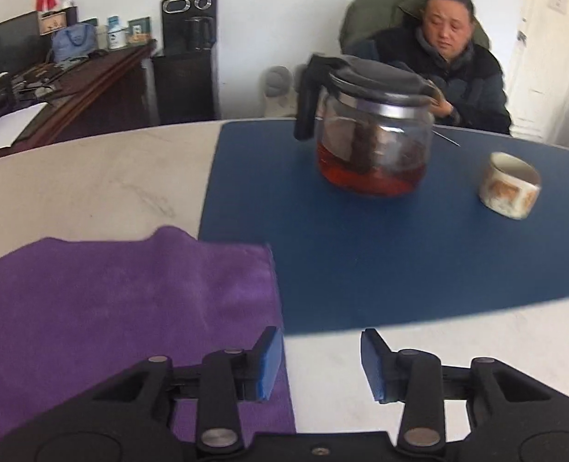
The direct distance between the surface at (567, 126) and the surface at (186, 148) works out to 3.114 m.
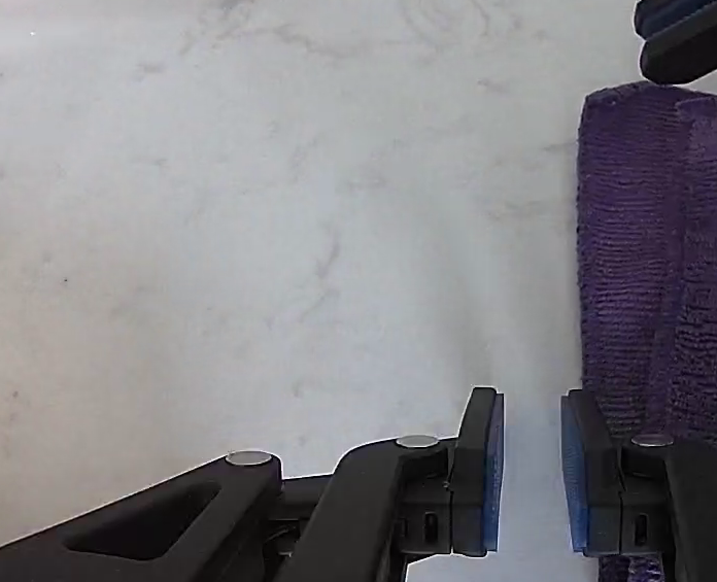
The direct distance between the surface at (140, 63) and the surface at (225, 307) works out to 0.102 m.
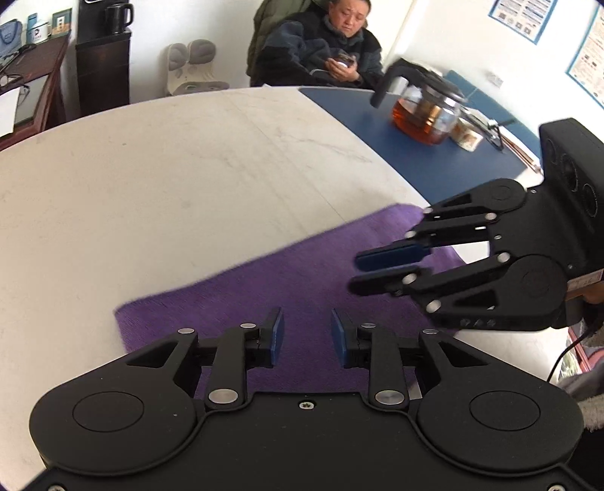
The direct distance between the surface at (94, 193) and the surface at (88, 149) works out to 0.086 m.
